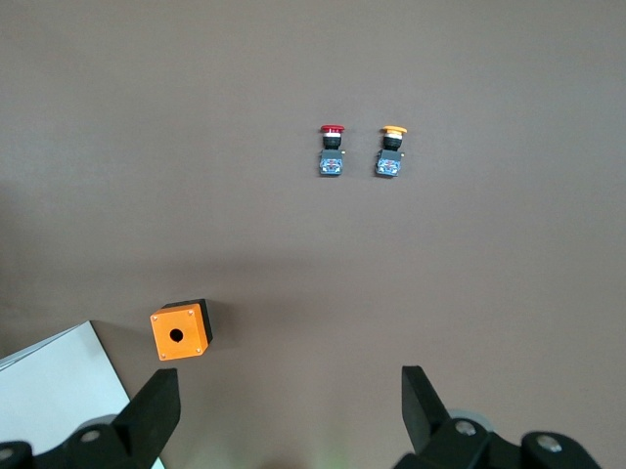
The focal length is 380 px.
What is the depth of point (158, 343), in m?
0.605
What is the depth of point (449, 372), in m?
0.677
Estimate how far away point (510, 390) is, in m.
0.680
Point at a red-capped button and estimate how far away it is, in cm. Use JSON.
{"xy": [329, 129], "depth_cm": 60.0}
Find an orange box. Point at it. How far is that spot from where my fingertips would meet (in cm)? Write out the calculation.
Where the fingertips would meet: pixel (290, 373), depth ≈ 16.4 cm
Orange box: pixel (181, 326), depth ≈ 60.1 cm
Forward = object depth − fingertip depth = 60.1 − 16.4 = 43.7 cm
Right of the fingertips ≈ -20.2 cm
Down from the fingertips ≈ 8.5 cm
Straight-line distance = √(forward² + right² + down²) = √(43.7² + (-20.2)² + 8.5²) = 48.9 cm
